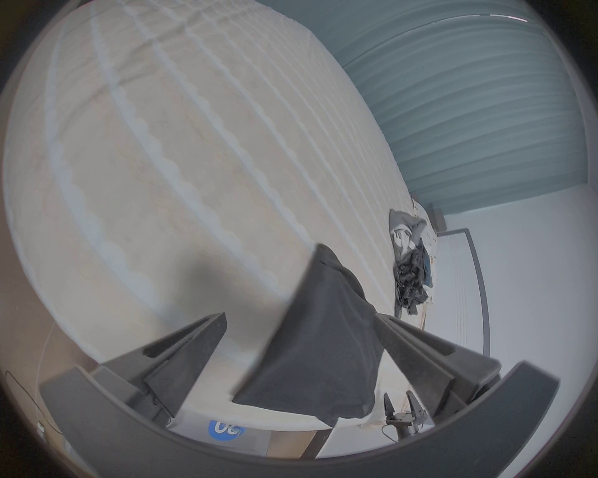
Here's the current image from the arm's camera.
The spot at pixel [412, 144] further away than the spot at pixel [232, 121]? Return a boolean.
True

What distance separates the spot at pixel [156, 167] from the camera, in millimeters? No need to be exact.
101 mm

Which one is more distant from the lens: the spot at pixel [384, 163] or the spot at pixel [301, 127]?
The spot at pixel [384, 163]

